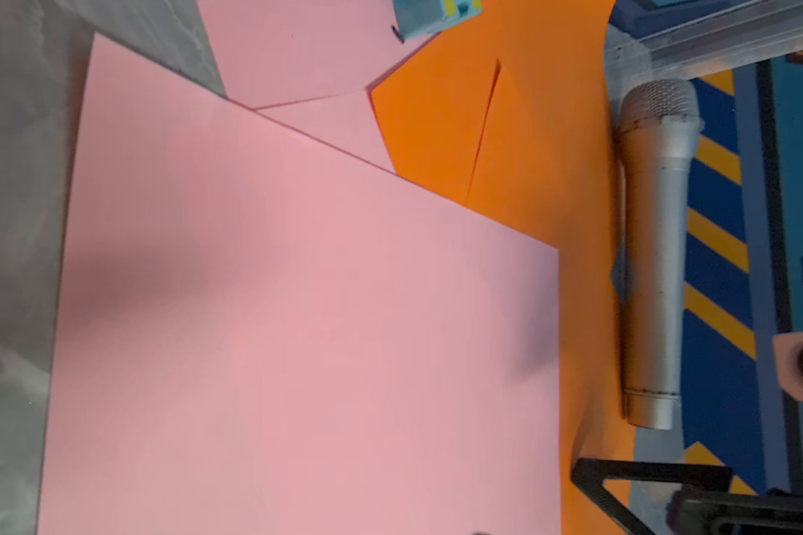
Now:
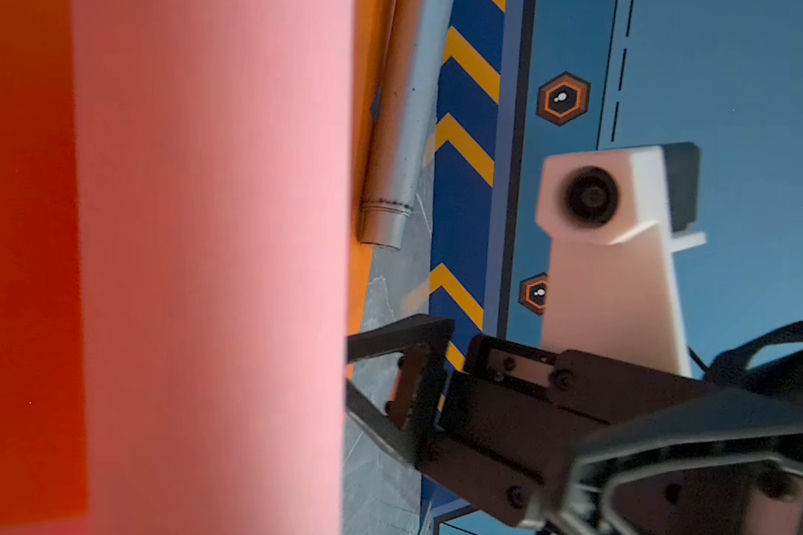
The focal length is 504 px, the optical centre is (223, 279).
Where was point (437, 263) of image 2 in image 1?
[692, 441]
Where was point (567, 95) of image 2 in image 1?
out of view
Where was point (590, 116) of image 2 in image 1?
out of view
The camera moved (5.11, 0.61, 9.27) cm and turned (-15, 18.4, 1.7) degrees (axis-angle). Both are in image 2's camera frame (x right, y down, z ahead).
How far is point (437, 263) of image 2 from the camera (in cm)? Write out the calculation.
Same point in image 1: (692, 441)
Lens distortion: small, but non-square pixels can throw off triangulation
Estimated depth ≈ 61.8 cm
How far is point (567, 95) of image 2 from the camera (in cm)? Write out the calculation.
Same point in image 1: out of view, so can't triangulate
Estimated depth ≈ 49.9 cm
